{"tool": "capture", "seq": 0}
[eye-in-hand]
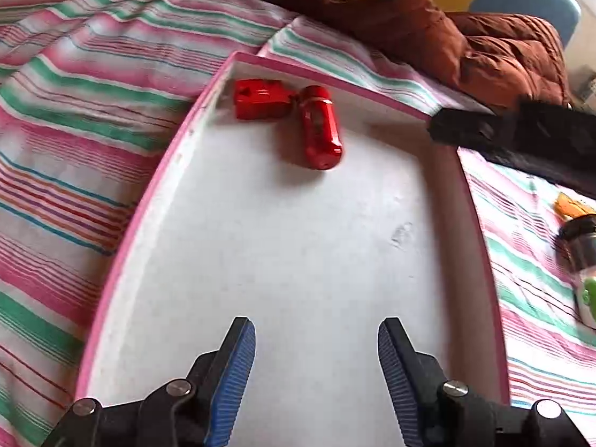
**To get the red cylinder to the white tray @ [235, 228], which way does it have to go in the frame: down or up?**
down

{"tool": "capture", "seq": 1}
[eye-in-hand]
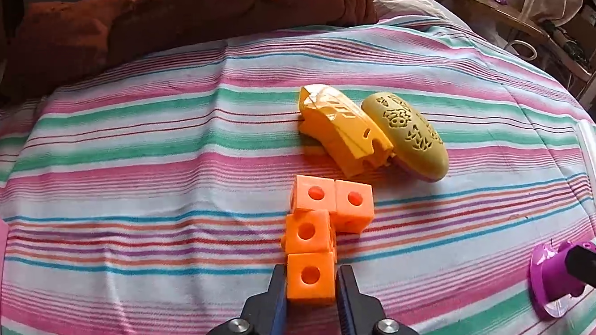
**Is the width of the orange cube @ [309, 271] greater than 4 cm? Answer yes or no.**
no

